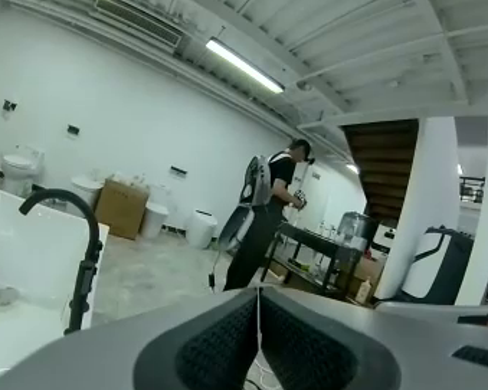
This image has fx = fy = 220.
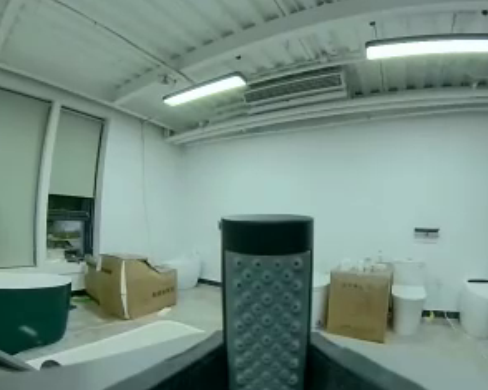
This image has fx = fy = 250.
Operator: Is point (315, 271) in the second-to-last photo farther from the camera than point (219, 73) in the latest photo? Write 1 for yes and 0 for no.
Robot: 0
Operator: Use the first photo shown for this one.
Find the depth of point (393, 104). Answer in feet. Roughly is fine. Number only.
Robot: 8
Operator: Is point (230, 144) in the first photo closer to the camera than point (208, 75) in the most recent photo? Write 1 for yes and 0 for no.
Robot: 0
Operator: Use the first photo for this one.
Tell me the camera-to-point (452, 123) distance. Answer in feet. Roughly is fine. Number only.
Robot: 9
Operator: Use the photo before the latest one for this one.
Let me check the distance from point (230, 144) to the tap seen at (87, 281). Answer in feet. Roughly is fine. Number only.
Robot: 12
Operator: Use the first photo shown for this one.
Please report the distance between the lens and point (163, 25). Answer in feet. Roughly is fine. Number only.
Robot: 8
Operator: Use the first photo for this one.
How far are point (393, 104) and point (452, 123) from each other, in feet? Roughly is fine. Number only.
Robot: 6
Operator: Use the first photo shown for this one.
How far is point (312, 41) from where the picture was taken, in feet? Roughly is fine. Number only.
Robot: 7
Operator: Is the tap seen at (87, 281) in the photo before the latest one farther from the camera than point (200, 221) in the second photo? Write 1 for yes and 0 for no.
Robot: 0
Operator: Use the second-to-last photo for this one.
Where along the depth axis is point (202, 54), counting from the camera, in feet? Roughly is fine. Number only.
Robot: 10
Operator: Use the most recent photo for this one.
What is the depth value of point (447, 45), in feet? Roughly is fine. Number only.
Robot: 5
